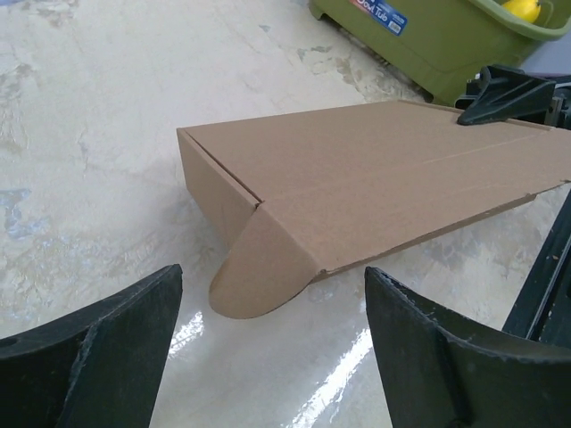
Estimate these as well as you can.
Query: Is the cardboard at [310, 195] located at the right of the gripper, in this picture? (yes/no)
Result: yes
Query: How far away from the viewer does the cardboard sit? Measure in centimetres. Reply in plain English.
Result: Its depth is about 18.4 centimetres.
